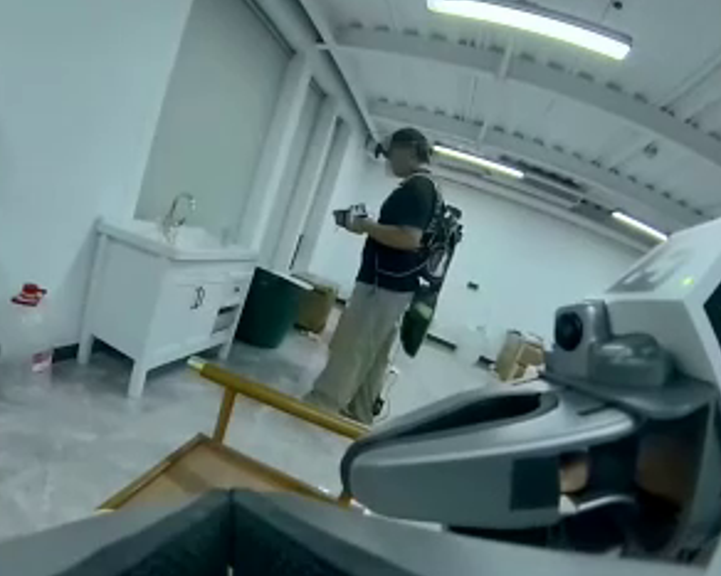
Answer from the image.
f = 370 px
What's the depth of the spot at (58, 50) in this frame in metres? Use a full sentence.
The z-distance from the camera to the spot at (58, 50) is 0.99 m.
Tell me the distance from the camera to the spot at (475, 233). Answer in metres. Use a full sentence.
The camera sees the spot at (475, 233) at a depth of 5.46 m.
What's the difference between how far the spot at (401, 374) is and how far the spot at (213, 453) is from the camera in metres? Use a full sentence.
The spot at (401, 374) is farther from the camera than the spot at (213, 453) by 3.28 m.
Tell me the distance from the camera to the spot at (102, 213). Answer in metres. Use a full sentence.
The range from the camera to the spot at (102, 213) is 1.51 m.
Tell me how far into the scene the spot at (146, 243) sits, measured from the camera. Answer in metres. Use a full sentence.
The spot at (146, 243) sits 1.46 m from the camera.
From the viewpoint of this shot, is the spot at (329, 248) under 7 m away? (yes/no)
yes
